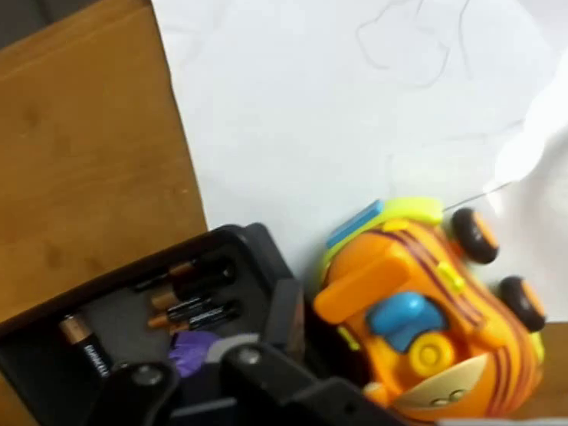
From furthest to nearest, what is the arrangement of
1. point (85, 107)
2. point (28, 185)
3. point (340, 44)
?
point (28, 185) > point (85, 107) > point (340, 44)

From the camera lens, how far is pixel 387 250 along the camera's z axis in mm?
234

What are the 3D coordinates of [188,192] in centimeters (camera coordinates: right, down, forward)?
(-5.1, -1.1, 31.3)

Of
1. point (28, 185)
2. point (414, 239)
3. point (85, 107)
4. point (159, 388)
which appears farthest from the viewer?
point (28, 185)

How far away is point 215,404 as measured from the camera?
0.112m

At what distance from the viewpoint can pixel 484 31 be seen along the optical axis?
0.234 metres

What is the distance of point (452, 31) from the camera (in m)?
0.239

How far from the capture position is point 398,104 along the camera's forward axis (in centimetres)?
25.8

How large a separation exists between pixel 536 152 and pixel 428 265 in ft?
0.240

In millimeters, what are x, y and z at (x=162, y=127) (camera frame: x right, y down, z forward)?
(-62, -44, 304)

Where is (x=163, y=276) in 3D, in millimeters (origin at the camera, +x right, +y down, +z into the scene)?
(-64, 35, 314)

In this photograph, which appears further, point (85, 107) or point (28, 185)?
point (28, 185)

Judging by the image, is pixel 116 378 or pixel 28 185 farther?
pixel 28 185

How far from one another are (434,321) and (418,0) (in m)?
0.140

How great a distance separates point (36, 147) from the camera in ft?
1.092

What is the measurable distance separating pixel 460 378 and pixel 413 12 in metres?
0.161

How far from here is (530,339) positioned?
24.2cm

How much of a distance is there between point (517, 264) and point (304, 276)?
0.113 meters

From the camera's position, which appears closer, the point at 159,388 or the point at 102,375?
the point at 159,388

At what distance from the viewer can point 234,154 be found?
11.64 inches

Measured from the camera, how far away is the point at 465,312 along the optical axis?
233mm

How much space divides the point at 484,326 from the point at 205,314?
0.161 meters

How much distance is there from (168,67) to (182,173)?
5.5 centimetres
